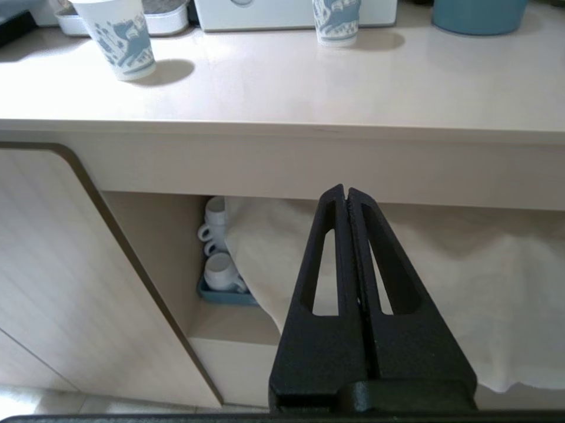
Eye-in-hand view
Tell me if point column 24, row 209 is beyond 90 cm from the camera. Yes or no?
no

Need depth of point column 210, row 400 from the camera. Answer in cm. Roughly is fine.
96 cm

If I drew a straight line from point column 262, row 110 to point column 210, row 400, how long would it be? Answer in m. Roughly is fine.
0.82 m

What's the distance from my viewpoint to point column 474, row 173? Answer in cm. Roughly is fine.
37 cm

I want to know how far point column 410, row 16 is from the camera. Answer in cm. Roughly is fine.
55 cm

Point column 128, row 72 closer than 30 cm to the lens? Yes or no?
no

